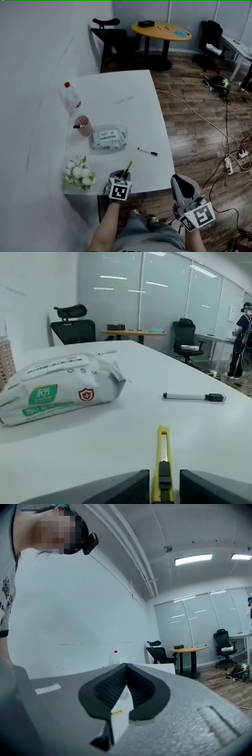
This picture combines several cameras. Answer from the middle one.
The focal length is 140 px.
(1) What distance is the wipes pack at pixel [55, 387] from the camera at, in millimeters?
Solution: Around 171 mm.
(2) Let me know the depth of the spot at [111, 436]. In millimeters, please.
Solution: Around 145 mm.
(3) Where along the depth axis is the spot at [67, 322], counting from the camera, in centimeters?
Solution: Around 135.4 cm.
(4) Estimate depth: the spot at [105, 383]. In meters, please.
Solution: Around 0.199 m.
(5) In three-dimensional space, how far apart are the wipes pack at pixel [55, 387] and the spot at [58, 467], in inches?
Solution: Around 3.7 in.
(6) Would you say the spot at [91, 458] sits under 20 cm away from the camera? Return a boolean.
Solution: True
